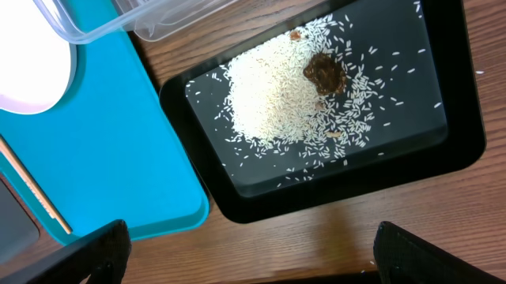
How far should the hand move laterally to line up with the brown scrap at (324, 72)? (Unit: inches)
2.6 in to the right.
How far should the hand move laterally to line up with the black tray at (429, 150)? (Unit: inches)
7.4 in to the right.
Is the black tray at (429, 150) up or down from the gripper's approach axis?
For pointing at the black tray at (429, 150), the required vertical shift in the tool frame is down.
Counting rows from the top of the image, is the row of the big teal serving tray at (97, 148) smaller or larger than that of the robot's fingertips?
The row number is smaller for the big teal serving tray at (97, 148).
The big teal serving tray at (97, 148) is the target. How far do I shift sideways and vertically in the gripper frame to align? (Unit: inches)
Go 8.4 in to the left and 3.3 in down.
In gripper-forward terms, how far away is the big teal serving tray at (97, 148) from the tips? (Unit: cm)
24.2 cm from the fingertips.
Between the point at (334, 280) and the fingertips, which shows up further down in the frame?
The point at (334, 280) is further down in the frame.
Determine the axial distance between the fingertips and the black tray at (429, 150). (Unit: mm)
I'd say 172 mm.
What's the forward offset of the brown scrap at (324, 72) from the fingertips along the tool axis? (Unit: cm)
About 17.1 cm, forward only.
